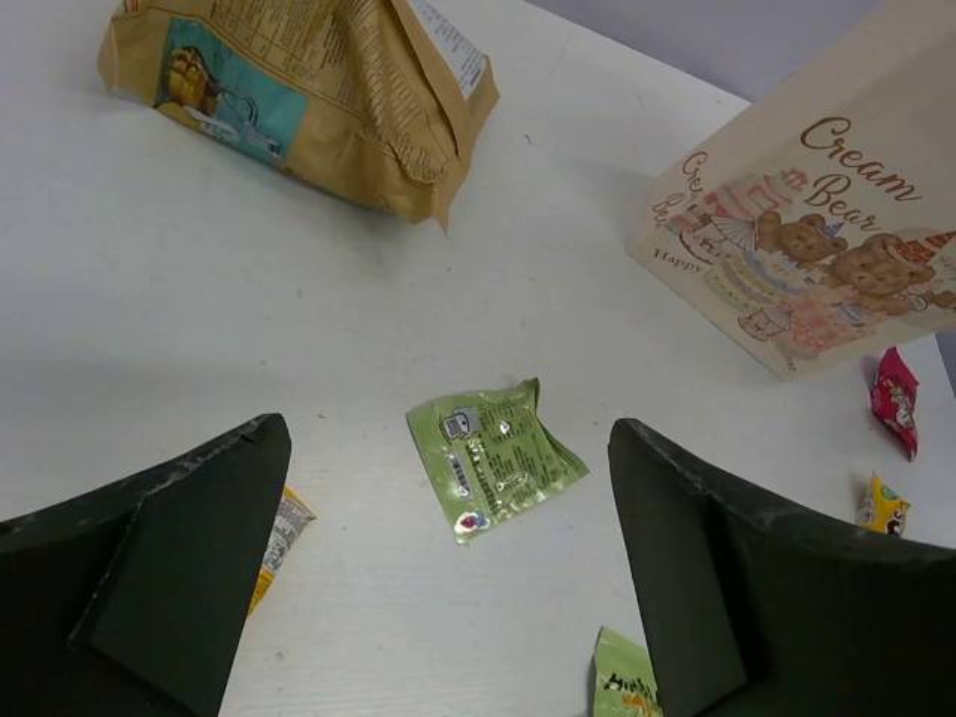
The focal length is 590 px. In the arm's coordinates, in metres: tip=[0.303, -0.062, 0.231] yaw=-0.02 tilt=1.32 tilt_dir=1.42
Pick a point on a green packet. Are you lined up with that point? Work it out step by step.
Green packet: pixel (496, 456)
Going straight down, the gripper lands at: (288, 525)
Gap right in the image ~ 0.132 m
Gap up in the image ~ 0.057 m
Image right, in the arm's axes = (cos(yaw), sin(yaw)) = (cos(-0.02), sin(-0.02)) = (1.000, -0.020)
Image up, in the arm's axes = (-sin(yaw), cos(yaw)) = (0.020, 1.000)
Move = gap right * image right + gap up * image up = 0.132 * (1.000, -0.020) + 0.057 * (0.020, 1.000) = (0.133, 0.054) m
New position = tip + move = (0.303, -0.062) + (0.133, 0.054) = (0.436, -0.008) m
Distance to move = sqrt(0.133**2 + 0.054**2) = 0.144 m
Lined up (within 0.02 m)? 0.144 >= 0.02, so no
